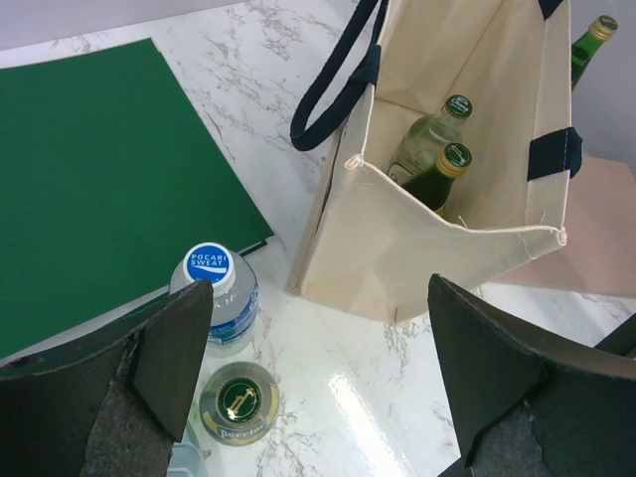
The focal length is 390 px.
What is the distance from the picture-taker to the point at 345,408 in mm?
410

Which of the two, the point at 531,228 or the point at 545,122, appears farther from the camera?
the point at 545,122

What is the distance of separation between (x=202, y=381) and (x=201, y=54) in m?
0.45

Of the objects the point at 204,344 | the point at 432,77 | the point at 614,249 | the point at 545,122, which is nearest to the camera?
the point at 204,344

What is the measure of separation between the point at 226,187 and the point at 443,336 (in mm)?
349

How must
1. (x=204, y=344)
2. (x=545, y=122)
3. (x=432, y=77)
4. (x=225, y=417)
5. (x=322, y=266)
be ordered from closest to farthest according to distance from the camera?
1. (x=204, y=344)
2. (x=225, y=417)
3. (x=545, y=122)
4. (x=322, y=266)
5. (x=432, y=77)

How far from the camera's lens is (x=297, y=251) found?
1.540 feet

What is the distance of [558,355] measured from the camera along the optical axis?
76 millimetres

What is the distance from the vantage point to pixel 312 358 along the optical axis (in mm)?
424

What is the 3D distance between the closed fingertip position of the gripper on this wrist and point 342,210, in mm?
112

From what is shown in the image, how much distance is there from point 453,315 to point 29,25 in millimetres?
636

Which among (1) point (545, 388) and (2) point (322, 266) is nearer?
(1) point (545, 388)

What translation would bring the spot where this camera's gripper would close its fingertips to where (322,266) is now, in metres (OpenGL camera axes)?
(0.001, -0.006, -0.201)

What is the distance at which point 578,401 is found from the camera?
0.06m

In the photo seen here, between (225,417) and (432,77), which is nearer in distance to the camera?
(225,417)

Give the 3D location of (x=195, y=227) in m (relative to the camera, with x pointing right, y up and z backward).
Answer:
(-0.133, 0.013, -0.403)

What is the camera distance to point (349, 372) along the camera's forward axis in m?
0.43

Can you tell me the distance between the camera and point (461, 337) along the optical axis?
11.3 centimetres

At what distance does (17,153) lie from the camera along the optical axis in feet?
1.26

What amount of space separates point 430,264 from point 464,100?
0.19 meters

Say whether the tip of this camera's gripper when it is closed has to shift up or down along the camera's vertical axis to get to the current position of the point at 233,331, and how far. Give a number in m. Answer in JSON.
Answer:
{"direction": "down", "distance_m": 0.049}

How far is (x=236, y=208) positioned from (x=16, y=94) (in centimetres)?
26.5

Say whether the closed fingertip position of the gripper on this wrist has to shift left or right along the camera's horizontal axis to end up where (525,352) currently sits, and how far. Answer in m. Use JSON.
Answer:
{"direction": "right", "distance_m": 0.043}

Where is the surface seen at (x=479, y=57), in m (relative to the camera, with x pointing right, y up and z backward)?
(0.183, 0.214, -0.453)

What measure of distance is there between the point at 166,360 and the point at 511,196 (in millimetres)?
264

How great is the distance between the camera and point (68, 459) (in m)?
0.07

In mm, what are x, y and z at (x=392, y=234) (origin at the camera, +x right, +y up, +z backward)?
(47, 4, -266)
